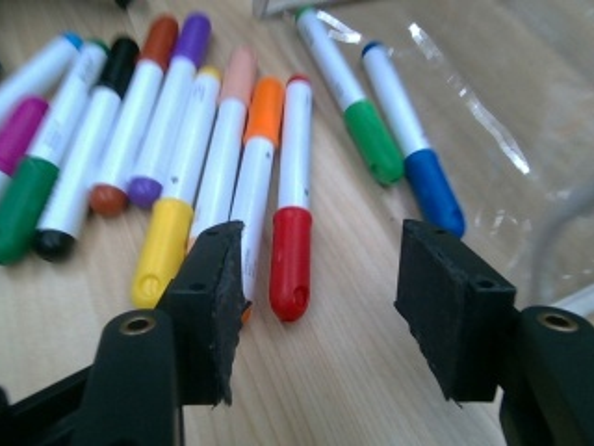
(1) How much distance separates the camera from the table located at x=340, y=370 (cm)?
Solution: It's about 16.0 cm away.
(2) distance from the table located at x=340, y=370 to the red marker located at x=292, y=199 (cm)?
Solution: Somewhere around 7.4 cm.
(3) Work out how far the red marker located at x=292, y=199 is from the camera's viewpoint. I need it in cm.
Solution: It's 18.0 cm away.
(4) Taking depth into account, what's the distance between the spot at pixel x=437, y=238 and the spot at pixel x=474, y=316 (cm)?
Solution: About 2.2 cm.
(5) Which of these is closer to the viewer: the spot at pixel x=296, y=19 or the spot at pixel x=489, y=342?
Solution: The nearer one is the spot at pixel x=489, y=342.
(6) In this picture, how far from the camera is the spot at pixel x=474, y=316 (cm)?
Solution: Roughly 7.3 cm from the viewpoint.
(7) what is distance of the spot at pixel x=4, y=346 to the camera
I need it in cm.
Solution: The spot at pixel x=4, y=346 sits about 14.9 cm away.
